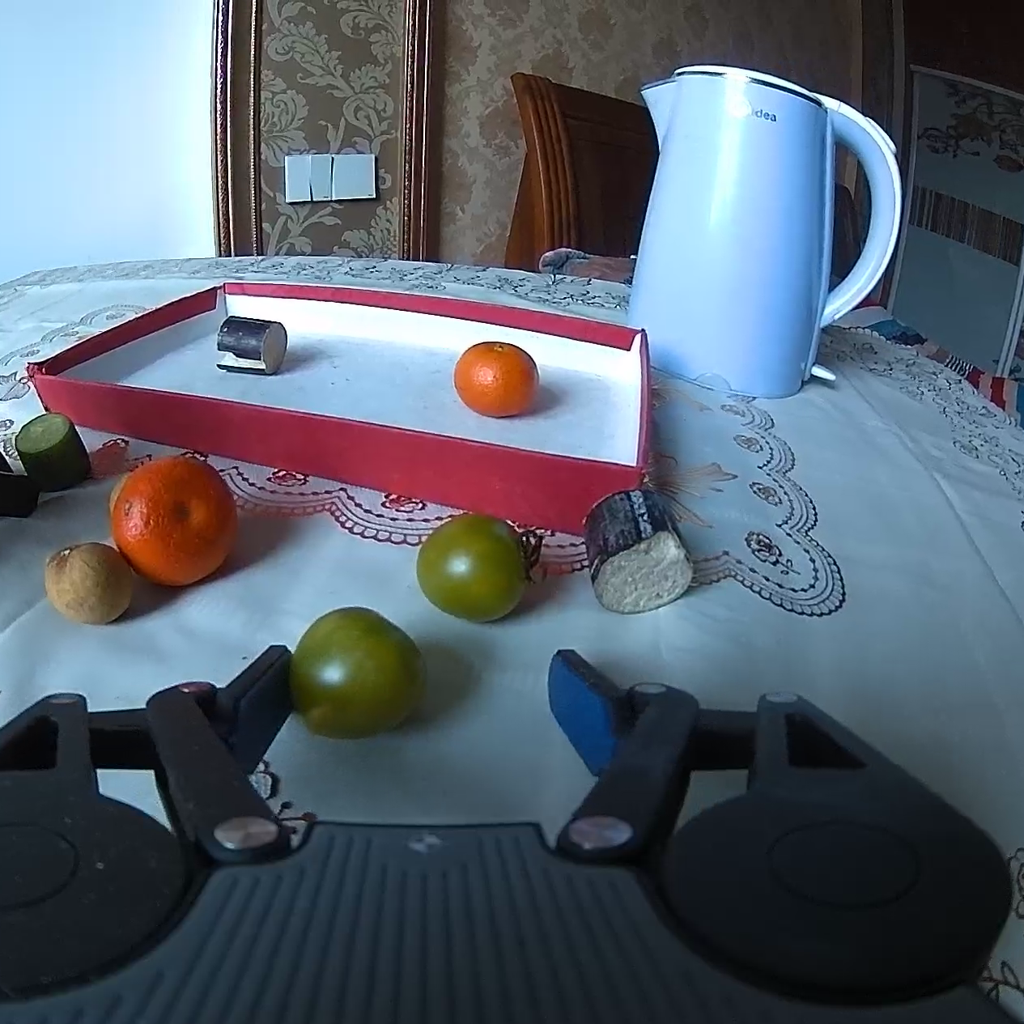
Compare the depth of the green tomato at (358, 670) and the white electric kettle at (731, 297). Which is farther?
The white electric kettle
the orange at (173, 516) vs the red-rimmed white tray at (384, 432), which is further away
The red-rimmed white tray
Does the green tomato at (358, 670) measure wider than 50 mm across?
No
